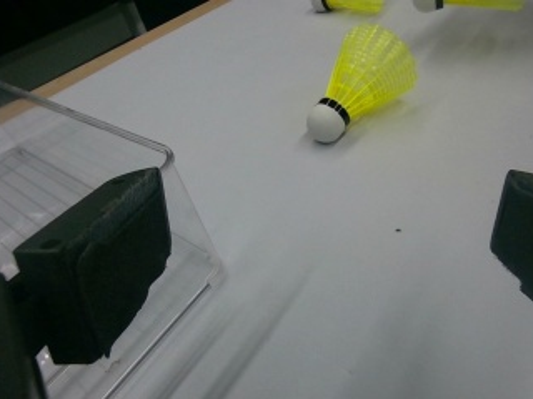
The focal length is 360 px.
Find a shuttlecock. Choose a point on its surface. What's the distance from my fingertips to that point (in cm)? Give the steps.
Where the fingertips would meet: pixel (337, 206), depth ≈ 11.2 cm
Shuttlecock: pixel (373, 75), depth ≈ 24.6 cm
Forward = object depth - fingertip depth = 24.6 - 11.2 = 13.4 cm
Right of the fingertips ≈ 3.7 cm
Down from the fingertips ≈ -8.7 cm
Total distance = sqrt(forward^2 + right^2 + down^2) = sqrt(13.4^2 + 3.7^2 + (-8.7)^2) = 16.4 cm
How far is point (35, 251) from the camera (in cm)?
6.0
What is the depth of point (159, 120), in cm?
31.2
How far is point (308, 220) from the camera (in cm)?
21.0
